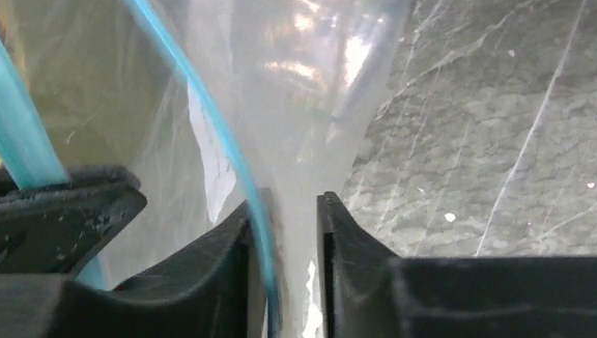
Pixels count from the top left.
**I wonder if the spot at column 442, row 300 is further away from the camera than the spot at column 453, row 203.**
No.

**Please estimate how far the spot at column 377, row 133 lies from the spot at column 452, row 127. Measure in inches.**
2.3 inches.

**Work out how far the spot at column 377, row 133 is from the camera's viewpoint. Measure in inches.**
14.5 inches.

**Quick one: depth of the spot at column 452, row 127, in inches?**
13.5 inches.

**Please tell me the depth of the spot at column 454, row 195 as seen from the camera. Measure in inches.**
13.5 inches.

